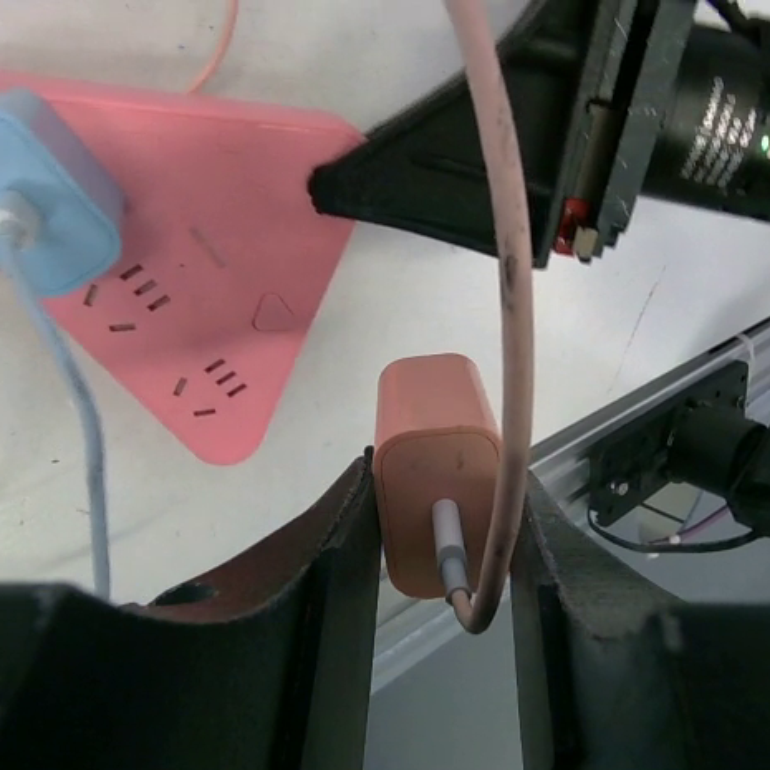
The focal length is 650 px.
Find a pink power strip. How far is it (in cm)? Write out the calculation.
Position in the image: (199, 318)
Opposite edges: (122, 383), (158, 92)
Apparent size = √((158 − 122)² + (383 − 92)²) = 293 px
True size ≈ 9.5 cm
Depth = focal length × true size ÷ apparent size = 650 × 9.5 ÷ 293 = 21.1 cm
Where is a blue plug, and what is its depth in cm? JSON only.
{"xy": [10, 141], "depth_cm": 14.7}
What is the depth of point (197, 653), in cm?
4.9
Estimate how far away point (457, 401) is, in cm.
13.7
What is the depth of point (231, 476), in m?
0.286
